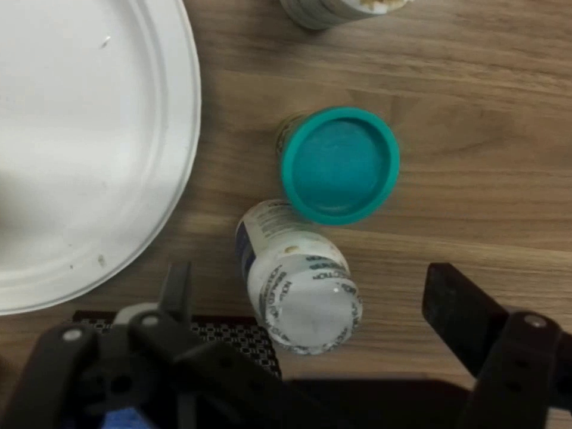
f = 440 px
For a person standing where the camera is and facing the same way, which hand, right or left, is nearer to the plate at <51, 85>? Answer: left
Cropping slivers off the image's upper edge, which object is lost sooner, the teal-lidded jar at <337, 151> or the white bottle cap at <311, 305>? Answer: the teal-lidded jar
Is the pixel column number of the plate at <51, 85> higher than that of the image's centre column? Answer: no
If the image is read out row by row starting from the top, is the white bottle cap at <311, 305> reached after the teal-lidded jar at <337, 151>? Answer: yes
